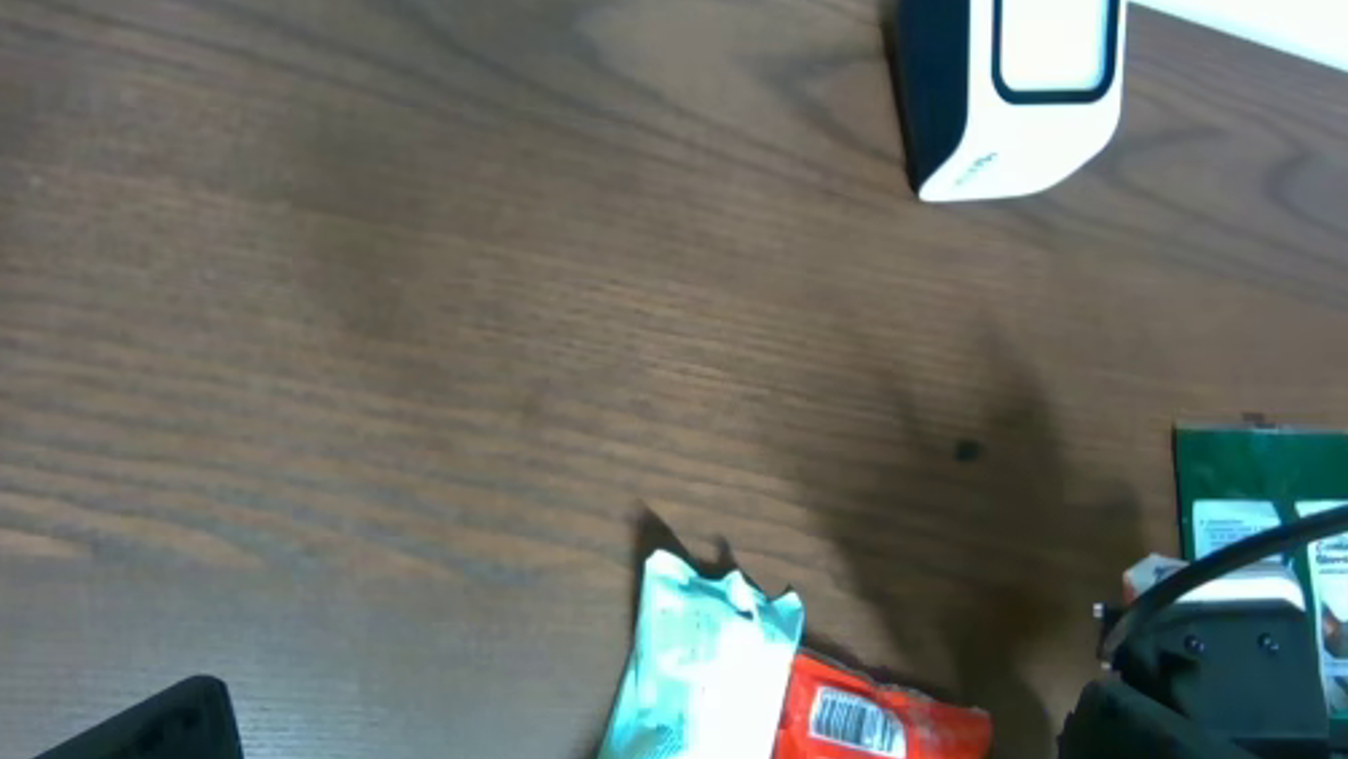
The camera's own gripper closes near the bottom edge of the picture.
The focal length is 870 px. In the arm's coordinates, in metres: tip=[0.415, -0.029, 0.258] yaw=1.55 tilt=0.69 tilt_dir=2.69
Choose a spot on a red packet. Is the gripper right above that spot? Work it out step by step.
Red packet: pixel (883, 749)
Spot straight below the gripper: (417, 605)
Error right in the image ≈ 0.190 m
Error up in the image ≈ -0.058 m
Image right, in the arm's axes = (cos(yaw), sin(yaw)) = (cos(1.55), sin(1.55)) = (0.021, 1.000)
Image up, in the arm's axes = (-sin(yaw), cos(yaw)) = (-1.000, 0.021)
Move = error right × image right + error up × image up = 0.190 × (0.021, 1.000) + (-0.058) × (-1.000, 0.021) = (0.062, 0.189) m
Target = tip + move = (0.415, -0.029) + (0.062, 0.189) = (0.477, 0.160) m
Distance to move = √(0.062² + 0.189²) = 0.199 m
Lined up (within 0.02 m)? 0.199 ≥ 0.02, so no
